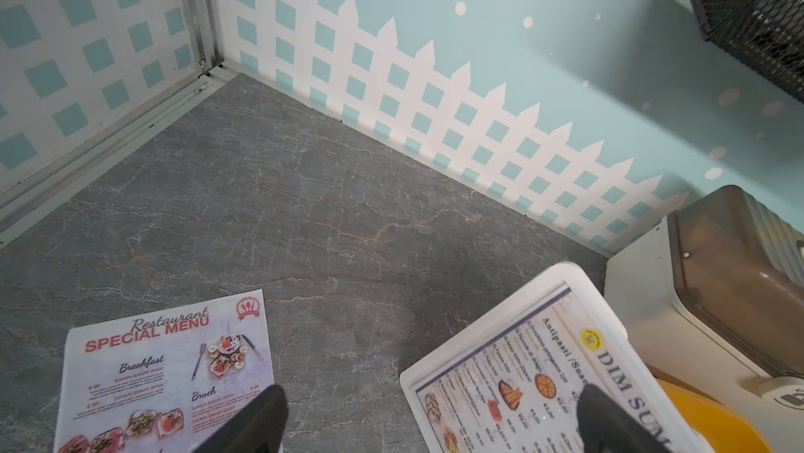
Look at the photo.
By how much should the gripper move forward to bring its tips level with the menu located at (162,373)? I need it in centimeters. 11.3 centimeters ahead.
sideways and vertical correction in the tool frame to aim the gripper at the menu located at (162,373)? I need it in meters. The alignment correction needed for the menu located at (162,373) in the tool frame is 0.225 meters to the left and 0.125 meters down.
